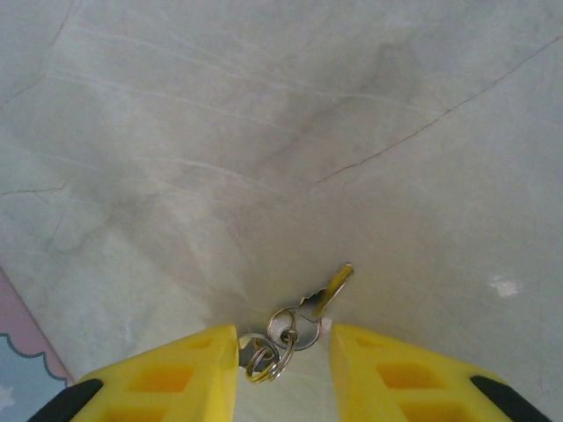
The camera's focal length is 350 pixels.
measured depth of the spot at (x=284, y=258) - 3.5 inches
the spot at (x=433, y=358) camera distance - 2.7 inches
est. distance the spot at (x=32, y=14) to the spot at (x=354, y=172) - 3.3 inches
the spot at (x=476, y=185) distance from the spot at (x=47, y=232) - 4.4 inches
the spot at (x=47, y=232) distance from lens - 3.9 inches
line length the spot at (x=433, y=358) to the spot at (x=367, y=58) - 2.5 inches
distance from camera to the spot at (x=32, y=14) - 3.2 inches
